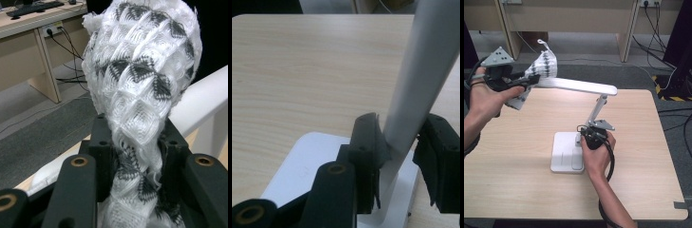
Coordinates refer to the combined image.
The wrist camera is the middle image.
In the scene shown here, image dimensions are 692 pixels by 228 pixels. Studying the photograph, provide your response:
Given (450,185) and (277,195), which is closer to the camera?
(450,185)

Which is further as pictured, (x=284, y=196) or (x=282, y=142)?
(x=282, y=142)

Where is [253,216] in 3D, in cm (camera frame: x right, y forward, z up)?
(-2.2, 5.9, -2.5)

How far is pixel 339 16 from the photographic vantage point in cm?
43.3

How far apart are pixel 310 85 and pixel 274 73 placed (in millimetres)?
71

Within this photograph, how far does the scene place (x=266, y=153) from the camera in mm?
249

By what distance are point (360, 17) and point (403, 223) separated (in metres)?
0.359

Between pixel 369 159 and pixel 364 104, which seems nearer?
pixel 369 159

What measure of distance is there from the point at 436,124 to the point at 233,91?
0.319 meters

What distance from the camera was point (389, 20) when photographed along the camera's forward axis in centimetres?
38.4

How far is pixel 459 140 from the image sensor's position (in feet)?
0.243

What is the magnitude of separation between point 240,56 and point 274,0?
1013 millimetres

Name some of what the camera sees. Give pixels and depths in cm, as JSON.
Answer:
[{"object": "lamp", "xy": [428, 57], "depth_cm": 5.9}]

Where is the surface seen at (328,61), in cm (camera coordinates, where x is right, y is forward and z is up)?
(-2.5, 34.0, 7.6)

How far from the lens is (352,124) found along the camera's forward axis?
0.247m

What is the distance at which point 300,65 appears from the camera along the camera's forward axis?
34.8cm

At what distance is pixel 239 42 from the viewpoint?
0.448 m

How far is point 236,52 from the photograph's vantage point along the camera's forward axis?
16.56 inches
